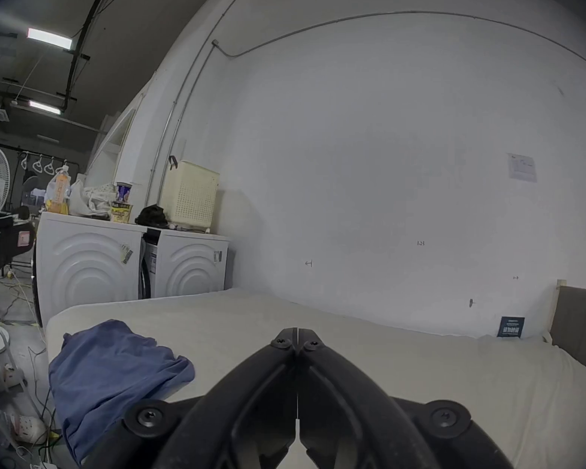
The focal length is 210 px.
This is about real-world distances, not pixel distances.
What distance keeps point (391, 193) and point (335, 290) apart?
65.7 cm

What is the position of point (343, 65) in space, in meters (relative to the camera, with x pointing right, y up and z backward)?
(0.411, 1.397, -1.364)

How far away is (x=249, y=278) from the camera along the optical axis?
1560mm

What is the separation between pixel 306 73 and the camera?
1534 mm

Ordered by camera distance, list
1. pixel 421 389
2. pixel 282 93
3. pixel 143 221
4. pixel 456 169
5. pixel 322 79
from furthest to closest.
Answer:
1. pixel 282 93
2. pixel 322 79
3. pixel 143 221
4. pixel 456 169
5. pixel 421 389

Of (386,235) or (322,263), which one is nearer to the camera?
(386,235)

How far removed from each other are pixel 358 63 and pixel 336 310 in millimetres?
1856

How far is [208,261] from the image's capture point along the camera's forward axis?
134.7cm

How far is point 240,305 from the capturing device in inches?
40.24

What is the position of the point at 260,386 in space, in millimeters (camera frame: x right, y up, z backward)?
(-12, -54, -63)

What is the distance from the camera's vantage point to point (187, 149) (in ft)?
6.50

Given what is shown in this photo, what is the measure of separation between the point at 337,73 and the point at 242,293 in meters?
1.80

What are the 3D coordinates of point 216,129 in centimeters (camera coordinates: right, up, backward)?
(-82.7, 113.3, -203.0)

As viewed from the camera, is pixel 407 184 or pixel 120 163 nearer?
pixel 407 184

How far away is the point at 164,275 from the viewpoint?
3.453 ft

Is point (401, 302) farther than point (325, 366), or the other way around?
point (401, 302)

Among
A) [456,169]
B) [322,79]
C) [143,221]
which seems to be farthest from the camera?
[322,79]

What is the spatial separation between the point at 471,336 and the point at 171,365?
1.33 meters

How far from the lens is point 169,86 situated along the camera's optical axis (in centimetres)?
161.4

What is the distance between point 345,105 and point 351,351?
4.944 feet

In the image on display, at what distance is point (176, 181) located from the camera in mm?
1355

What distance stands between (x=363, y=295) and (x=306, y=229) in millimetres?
548

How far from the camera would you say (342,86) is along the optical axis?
135.1 centimetres
